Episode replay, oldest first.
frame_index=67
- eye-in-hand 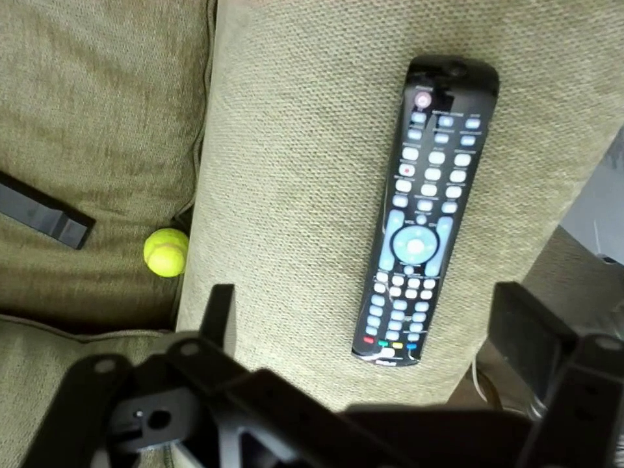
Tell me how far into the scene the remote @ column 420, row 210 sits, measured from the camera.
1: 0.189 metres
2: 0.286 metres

2

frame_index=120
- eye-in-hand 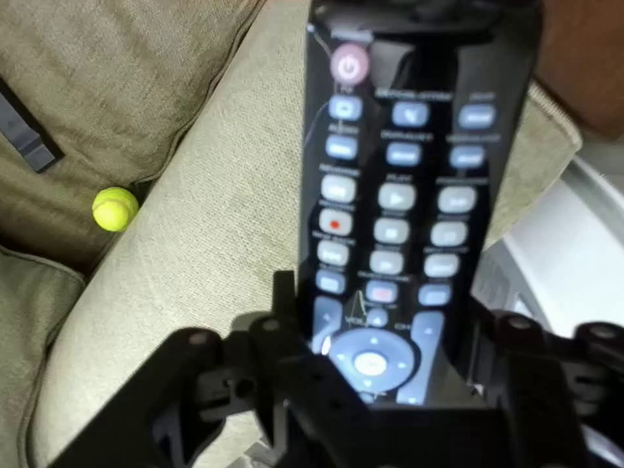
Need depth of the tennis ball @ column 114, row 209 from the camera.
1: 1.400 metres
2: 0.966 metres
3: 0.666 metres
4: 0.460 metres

3

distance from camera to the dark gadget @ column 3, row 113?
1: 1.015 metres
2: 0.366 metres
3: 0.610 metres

3

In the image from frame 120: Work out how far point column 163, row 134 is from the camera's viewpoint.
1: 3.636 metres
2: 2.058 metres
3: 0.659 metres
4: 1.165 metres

3

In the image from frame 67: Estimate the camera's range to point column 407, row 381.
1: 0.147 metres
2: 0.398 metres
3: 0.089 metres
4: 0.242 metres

2

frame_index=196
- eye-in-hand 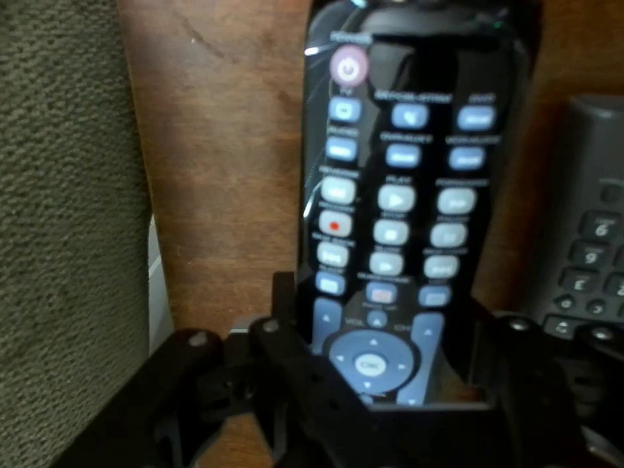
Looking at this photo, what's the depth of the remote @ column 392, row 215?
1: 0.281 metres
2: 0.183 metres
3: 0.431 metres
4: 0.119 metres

4

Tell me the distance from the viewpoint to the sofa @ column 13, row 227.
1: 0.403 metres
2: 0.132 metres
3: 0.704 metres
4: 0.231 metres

2

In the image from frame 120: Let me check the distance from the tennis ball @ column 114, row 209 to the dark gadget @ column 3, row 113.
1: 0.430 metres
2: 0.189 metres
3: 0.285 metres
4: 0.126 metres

2

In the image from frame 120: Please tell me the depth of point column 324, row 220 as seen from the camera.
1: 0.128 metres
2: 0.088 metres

1

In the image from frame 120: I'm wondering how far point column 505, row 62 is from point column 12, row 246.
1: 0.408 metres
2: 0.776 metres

2

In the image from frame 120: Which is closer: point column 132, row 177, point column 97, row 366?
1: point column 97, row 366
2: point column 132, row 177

1

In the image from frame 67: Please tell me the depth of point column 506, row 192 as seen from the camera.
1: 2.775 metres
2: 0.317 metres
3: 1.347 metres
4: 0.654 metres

2

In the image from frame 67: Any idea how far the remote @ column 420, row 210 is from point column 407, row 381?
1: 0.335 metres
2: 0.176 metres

2

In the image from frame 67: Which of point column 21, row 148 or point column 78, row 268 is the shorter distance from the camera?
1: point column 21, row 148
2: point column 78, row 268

1

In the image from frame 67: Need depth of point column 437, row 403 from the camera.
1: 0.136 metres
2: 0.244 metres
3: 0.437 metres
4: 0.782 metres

3

